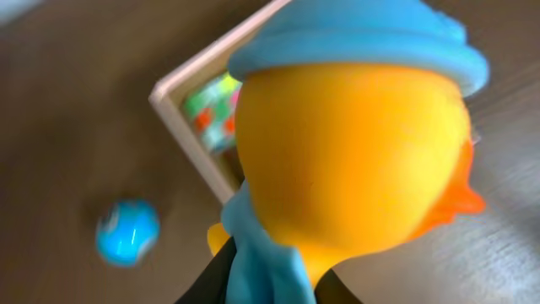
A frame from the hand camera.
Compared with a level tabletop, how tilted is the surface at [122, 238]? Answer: 21°
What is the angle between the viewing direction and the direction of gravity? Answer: 4°
